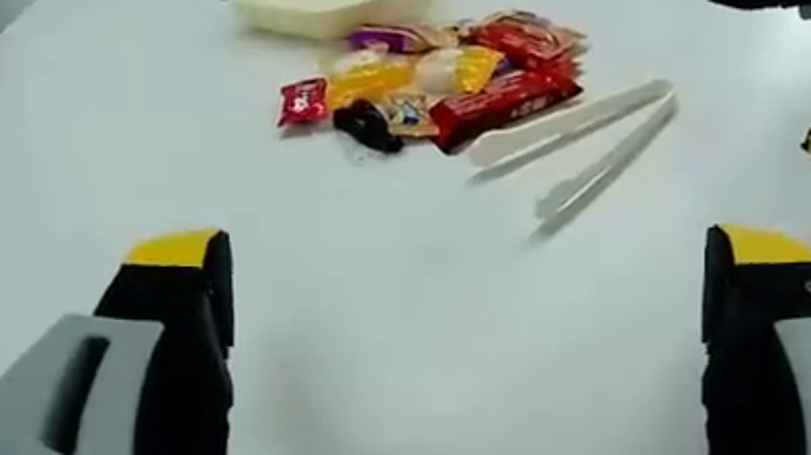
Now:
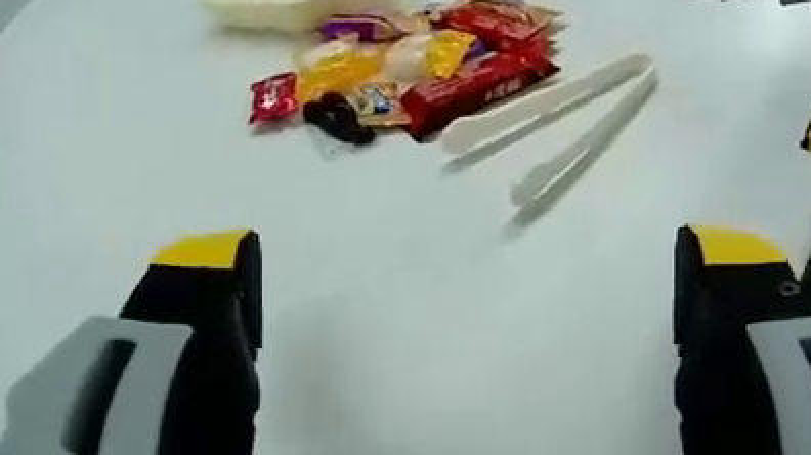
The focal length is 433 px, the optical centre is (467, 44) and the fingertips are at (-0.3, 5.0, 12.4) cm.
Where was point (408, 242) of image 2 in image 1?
[433, 249]
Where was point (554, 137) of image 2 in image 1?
[577, 154]
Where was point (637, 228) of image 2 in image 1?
[657, 243]
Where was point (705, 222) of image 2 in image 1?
[734, 223]
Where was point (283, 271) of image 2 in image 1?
[299, 275]
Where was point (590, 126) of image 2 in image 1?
[613, 145]
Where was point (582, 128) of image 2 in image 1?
[605, 147]
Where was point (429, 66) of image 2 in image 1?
[458, 81]
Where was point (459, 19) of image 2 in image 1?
[488, 36]
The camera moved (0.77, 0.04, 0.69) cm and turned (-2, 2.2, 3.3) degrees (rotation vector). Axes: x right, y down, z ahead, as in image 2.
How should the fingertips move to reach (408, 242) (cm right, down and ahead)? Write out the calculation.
In image 1: (433, 249)
Lens distortion: too large to triangulate
Depth by eye ≈ 15.3 cm
Right of the camera ≈ -2.3 cm
Down from the camera ≈ 7.6 cm
From the fingertips = (right, down, depth) - fingertips = (-2.3, 7.6, 15.3) - (-0.3, 5.0, 12.4) = (-2.0, 2.6, 2.9) cm
Between the fingers? no
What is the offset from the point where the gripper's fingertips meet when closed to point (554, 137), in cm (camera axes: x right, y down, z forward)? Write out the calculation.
In image 1: (577, 154)
Lens distortion: too large to triangulate
Depth by eye ≈ 20.9 cm
Right of the camera = (x - centre x) × depth / focal length = (554 - 467) × 20.9 / 433 = 4.2 cm
Down from the camera = (y - centre y) × depth / focal length = (137 - 44) × 20.9 / 433 = 4.5 cm
From the fingertips = (right, down, depth) - fingertips = (4.2, 4.5, 20.9) - (-0.3, 5.0, 12.4) = (4.5, -0.5, 8.5) cm
Between the fingers? no
